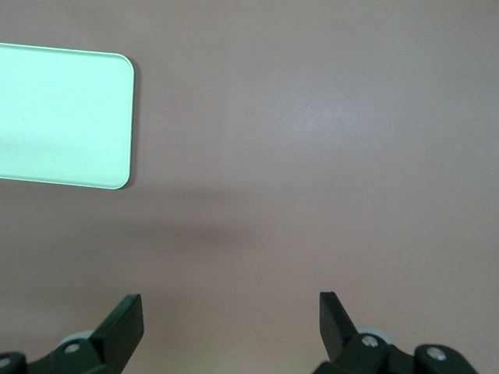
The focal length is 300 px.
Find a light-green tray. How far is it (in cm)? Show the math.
Position in the image: (66, 100)
Endpoints: (58, 183), (70, 50)
Apparent size = sqrt((70 - 58)^2 + (183 - 50)^2) = 134 px
Actual size ≈ 26.6 cm
Distance from the camera = focal length * actual size / apparent size = 300 * 26.6 / 134 = 59.6 cm
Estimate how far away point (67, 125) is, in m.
0.603
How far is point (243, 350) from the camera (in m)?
0.658
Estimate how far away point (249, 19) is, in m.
0.570
